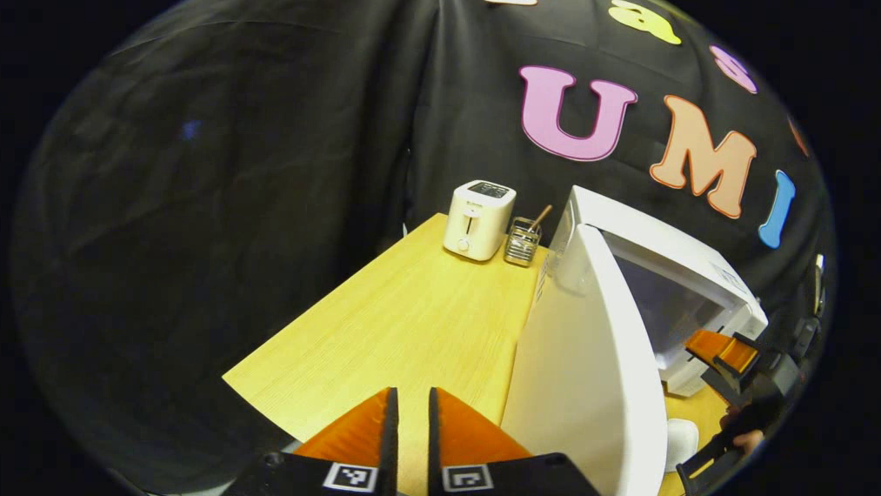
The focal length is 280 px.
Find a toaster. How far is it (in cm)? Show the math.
Pixel: (478, 220)
Edges: (448, 213), (506, 227)
Size in the image = sqrt((506 - 448)**2 + (227 - 213)**2) = 60 px
True size ~ 13.0 cm
Depth = focal length * true size / size in the image = 280 * 13.0 / 60 = 60.7 cm
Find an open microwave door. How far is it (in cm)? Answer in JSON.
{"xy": [589, 388], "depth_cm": 13.0}
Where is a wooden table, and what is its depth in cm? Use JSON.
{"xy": [391, 328], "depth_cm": 39.8}
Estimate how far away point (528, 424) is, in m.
0.196
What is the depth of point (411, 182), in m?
0.840
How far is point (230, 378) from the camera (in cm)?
26.8
